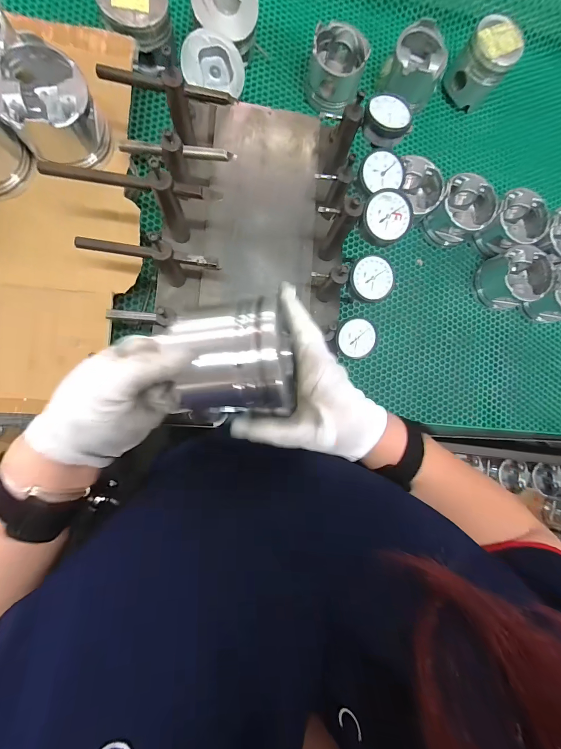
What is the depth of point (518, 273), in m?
0.54
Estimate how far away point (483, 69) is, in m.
0.53
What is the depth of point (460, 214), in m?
0.52
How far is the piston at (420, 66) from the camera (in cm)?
56.2
